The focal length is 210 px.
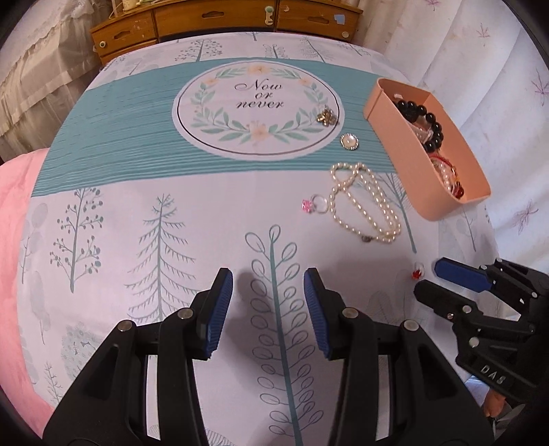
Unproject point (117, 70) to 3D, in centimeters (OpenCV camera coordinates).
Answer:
(-30.3, -28.9, 25.8)

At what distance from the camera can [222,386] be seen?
4.29 inches

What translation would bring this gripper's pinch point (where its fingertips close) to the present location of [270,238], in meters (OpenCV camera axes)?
(0.001, -0.018, 0.024)

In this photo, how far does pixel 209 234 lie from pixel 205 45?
37.1 cm

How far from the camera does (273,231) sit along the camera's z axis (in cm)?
15.7

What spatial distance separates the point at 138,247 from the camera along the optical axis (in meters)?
0.143

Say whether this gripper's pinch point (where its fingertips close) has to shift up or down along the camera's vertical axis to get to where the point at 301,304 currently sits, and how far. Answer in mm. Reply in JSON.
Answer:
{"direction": "down", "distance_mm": 27}

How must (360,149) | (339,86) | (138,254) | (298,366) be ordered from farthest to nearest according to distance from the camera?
(339,86) > (360,149) > (138,254) > (298,366)

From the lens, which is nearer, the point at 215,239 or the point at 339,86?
the point at 215,239

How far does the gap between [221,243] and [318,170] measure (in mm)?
105

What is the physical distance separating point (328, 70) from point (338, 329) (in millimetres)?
346

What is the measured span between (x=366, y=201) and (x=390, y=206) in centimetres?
2.7

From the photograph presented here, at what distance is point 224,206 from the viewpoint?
16.2cm

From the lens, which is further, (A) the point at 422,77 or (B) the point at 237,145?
(A) the point at 422,77

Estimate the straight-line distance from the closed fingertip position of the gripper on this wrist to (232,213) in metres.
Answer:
0.055

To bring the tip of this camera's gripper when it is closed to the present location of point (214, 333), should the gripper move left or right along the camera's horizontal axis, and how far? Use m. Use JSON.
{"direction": "left", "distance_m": 0.023}

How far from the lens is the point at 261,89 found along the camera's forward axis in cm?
22.7

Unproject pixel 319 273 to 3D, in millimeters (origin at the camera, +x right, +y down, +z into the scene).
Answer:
(37, 42, 147)

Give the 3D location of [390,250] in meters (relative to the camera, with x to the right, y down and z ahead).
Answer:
(0.104, 0.030, 0.158)

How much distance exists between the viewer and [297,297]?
0.139 m

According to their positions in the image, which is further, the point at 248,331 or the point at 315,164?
the point at 315,164

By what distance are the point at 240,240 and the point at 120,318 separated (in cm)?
11.8

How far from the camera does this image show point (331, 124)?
21.1 cm

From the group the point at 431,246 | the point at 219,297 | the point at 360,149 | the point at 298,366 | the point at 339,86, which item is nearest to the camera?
the point at 219,297

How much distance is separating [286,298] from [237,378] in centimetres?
7.0

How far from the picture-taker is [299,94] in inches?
8.99

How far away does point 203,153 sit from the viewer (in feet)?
0.595
